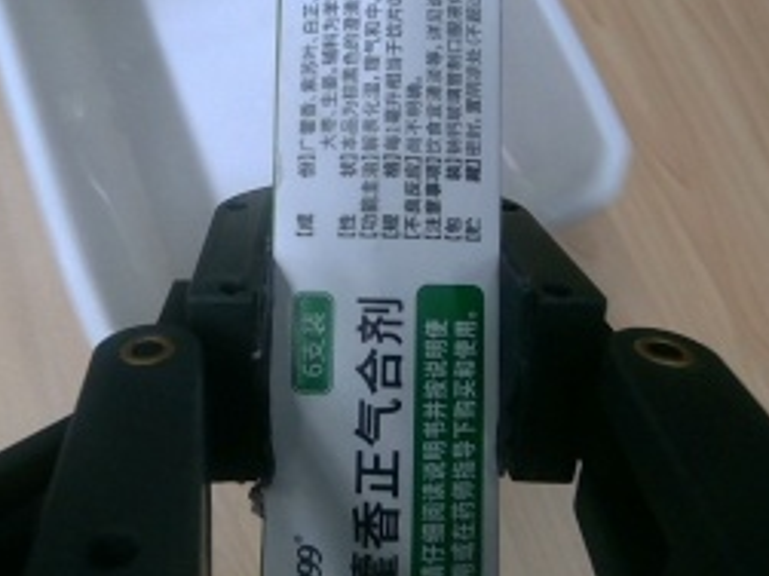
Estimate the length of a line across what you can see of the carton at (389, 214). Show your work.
Physical span: about 3.0 cm
Edge pixels: (274, 214), (500, 214)
Apparent span = 500 - 274 = 226 px
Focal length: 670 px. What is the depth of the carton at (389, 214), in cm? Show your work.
Distance = focal length * physical span / apparent span = 670 * 3.0 / 226 = 8.9 cm
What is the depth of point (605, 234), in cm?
33.4
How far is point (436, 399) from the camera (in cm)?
8.4
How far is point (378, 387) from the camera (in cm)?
8.4
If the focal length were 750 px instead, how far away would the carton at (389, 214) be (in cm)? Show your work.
Distance = focal length * physical span / apparent span = 750 * 3.0 / 226 = 10.0 cm
